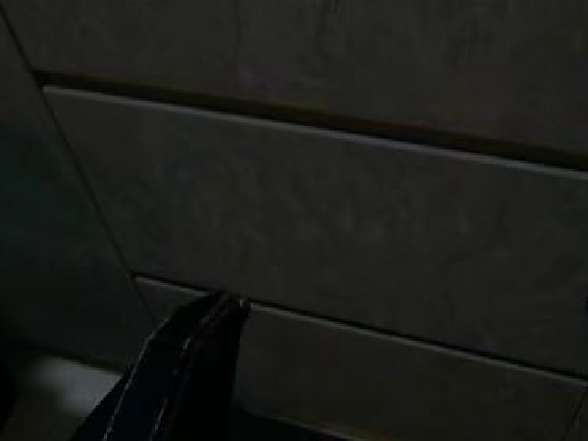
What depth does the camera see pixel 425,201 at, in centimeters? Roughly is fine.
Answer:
44 cm.
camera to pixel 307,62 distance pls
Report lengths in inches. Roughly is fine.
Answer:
16 in.
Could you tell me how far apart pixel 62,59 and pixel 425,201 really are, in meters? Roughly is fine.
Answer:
0.27 m.
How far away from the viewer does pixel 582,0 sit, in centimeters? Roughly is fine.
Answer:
30 cm.
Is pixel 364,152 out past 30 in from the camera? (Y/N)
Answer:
N.
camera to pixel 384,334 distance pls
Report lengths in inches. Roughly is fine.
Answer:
23 in.
